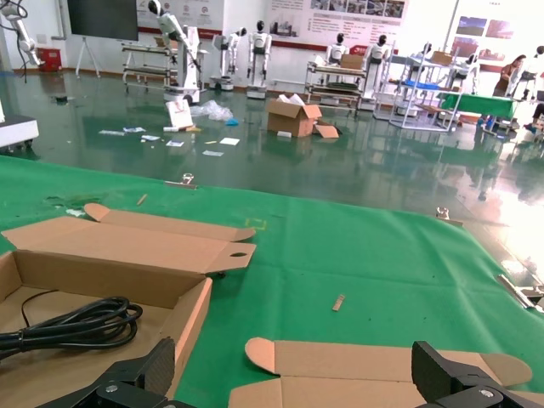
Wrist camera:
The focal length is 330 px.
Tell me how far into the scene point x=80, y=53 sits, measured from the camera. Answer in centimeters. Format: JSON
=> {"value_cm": 602.0}
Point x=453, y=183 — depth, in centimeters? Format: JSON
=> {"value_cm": 331.4}
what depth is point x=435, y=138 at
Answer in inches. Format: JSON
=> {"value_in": 185.7}
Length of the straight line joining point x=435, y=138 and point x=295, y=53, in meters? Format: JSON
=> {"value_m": 2.735}
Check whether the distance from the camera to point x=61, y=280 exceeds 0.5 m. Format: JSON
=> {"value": false}
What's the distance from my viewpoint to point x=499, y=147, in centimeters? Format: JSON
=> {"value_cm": 476.4}
